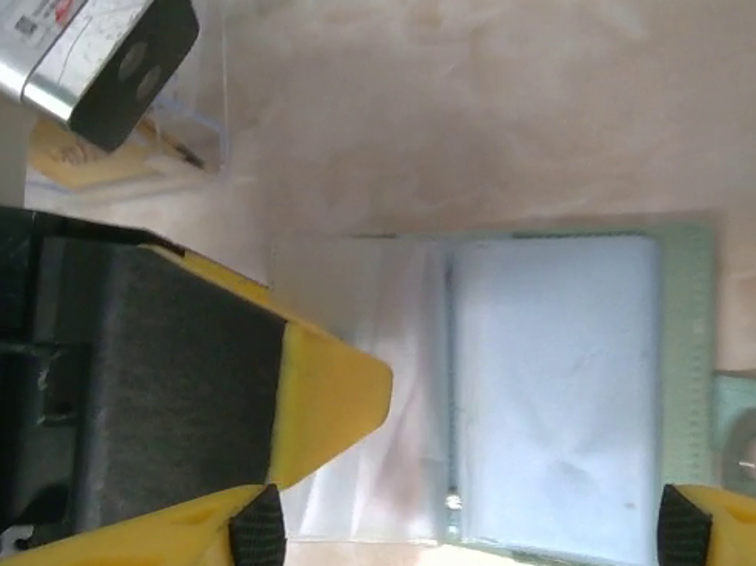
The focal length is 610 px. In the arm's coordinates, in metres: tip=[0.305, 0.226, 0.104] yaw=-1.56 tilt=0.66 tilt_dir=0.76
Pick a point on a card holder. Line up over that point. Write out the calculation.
Card holder: at (558, 391)
Going straight down, the gripper lands at: (616, 413)
Error right in the image ≈ -0.017 m
Error up in the image ≈ 0.005 m
Image right, in the arm's axes = (cos(yaw), sin(yaw)) = (cos(-1.56), sin(-1.56)) = (0.011, -1.000)
Image up, in the arm's axes = (-sin(yaw), cos(yaw)) = (1.000, 0.011)
Move = error right · image right + error up · image up = -0.017 · (0.011, -1.000) + 0.005 · (1.000, 0.011) = (0.005, 0.017) m
Goal = tip + move = (0.305, 0.226) + (0.005, 0.017) = (0.310, 0.243) m
Length of the move = √(0.005² + 0.017²) = 0.018 m
Lined up to begin with (within 0.02 m)? 0.018 < 0.02, so yes
